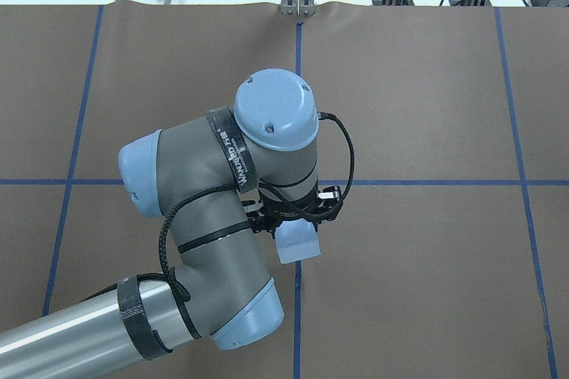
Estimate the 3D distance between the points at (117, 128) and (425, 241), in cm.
59.1
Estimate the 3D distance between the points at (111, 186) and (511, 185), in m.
0.705
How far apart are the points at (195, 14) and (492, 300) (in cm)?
79.7
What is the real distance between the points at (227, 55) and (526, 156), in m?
0.596
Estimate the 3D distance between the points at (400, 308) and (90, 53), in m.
0.762
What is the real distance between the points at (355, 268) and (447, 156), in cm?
27.9
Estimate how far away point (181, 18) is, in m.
1.026
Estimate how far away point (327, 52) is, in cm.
100.3
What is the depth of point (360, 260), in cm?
84.9
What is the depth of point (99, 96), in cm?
95.4
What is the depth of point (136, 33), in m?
1.011
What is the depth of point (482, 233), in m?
0.866
